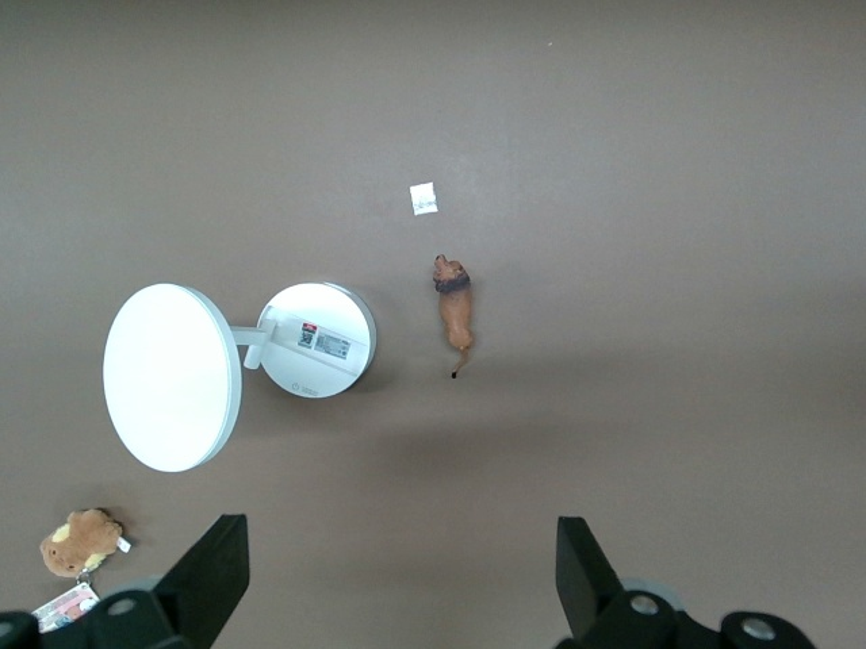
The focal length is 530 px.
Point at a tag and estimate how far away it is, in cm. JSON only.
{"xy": [64, 609], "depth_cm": 60.8}
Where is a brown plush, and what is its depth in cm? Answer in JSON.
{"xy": [79, 544], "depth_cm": 57.0}
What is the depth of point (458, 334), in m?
0.511
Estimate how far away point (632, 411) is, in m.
0.554
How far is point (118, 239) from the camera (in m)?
0.558
